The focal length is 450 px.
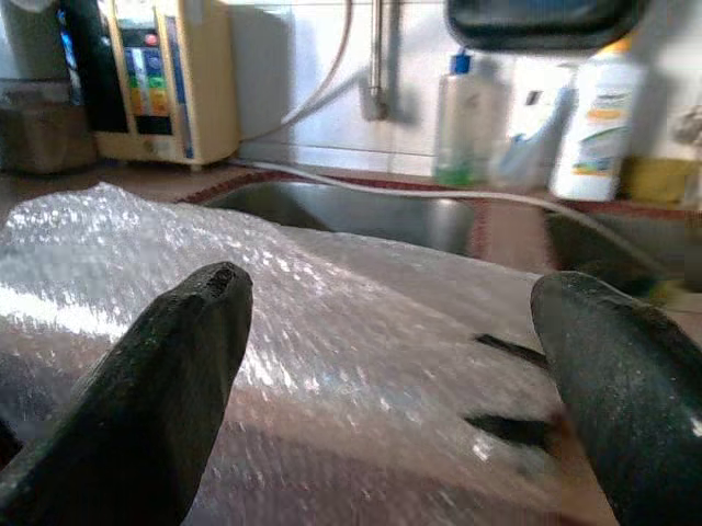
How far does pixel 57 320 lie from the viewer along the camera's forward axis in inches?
13.31

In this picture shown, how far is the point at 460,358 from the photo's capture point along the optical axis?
26.5cm

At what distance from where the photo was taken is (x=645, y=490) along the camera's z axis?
6.5 centimetres

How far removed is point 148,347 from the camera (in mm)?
64

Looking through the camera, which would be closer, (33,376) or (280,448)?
(280,448)

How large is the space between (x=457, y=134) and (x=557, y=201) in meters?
0.183

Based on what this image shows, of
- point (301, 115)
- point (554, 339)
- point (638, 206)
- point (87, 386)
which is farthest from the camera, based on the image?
point (301, 115)

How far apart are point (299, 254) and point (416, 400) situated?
0.571ft

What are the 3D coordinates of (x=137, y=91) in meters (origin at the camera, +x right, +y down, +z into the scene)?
(-0.343, -0.269, 0.708)

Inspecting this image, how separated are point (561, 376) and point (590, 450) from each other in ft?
0.051

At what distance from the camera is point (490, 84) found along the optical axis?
69.5 cm

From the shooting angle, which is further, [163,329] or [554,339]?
[554,339]

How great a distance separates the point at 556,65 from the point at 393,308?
561 millimetres

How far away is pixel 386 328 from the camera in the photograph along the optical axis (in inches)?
11.59

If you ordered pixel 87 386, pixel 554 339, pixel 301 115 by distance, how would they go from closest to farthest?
pixel 87 386 → pixel 554 339 → pixel 301 115

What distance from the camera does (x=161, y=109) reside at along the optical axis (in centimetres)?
71.0

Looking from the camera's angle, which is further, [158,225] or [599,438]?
[158,225]

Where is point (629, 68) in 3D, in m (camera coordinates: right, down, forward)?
(0.373, -0.251, 0.578)

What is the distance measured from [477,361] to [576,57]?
0.575 meters

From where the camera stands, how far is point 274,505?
350mm

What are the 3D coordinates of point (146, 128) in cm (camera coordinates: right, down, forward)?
(-33.8, -21.4, 72.9)

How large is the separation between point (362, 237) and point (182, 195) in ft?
1.170

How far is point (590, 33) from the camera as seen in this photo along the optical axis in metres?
0.586
